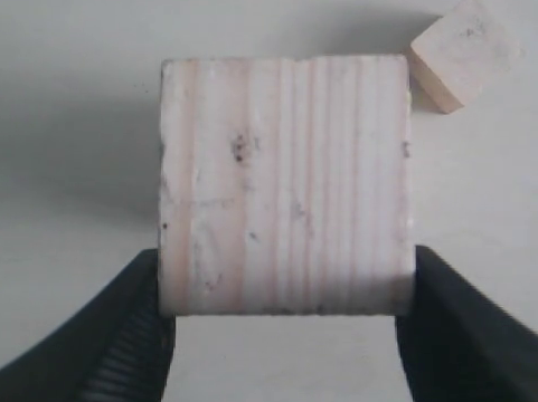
(1) Give me the width of the plain wood cube near column 466, row 48, please. No need to be exact.
Solution: 0.05 m
